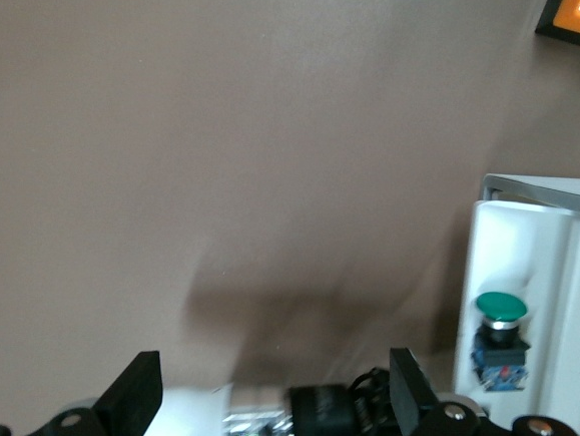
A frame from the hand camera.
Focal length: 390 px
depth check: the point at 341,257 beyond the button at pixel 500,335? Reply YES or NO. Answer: YES
